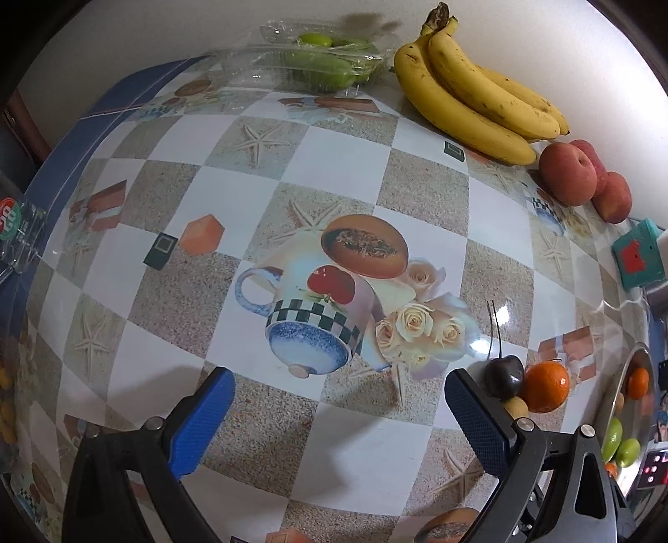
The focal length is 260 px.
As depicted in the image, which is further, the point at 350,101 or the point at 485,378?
the point at 350,101

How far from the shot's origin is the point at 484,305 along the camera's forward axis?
0.15 m

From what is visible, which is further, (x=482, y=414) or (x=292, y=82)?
(x=292, y=82)

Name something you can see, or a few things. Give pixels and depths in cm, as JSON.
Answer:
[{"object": "printed tablecloth", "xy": [347, 163], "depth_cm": 16.7}]

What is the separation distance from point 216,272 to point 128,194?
125 mm

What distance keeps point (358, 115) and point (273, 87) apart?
0.344 ft

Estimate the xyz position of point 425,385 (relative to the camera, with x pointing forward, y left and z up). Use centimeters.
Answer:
(13.3, -4.9, -5.2)

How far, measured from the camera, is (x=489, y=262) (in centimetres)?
15.6

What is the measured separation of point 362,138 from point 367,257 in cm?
10.5

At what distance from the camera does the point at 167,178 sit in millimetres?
154

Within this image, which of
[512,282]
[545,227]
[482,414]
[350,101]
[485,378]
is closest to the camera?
[482,414]

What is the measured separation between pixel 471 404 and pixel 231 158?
0.21 meters

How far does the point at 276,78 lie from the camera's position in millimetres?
205

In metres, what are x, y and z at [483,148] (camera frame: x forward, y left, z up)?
(0.181, -0.134, 0.135)

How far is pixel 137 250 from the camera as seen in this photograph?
0.453 feet

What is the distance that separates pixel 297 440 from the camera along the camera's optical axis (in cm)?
11.8

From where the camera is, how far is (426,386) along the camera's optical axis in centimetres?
13.3

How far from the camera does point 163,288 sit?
0.13 meters
